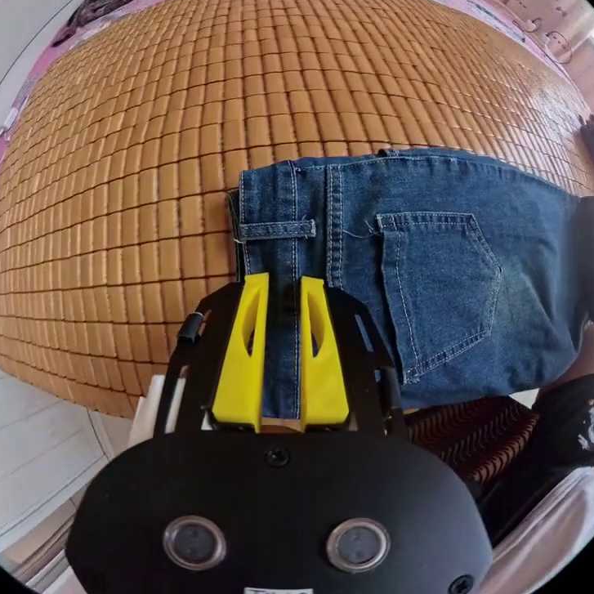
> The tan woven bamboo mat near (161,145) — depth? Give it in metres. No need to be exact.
0.20 m
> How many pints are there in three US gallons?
There are 24 US pints in three US gallons.
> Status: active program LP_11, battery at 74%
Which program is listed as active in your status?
LP_11
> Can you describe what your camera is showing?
My black gripper with yellow fingers is at the waistband of folded blue jeans lying on a tan tiled mat.
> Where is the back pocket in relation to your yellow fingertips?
The pocket is to the right of my yellow fingertips.
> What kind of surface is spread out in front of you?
A tan mat of small tiles
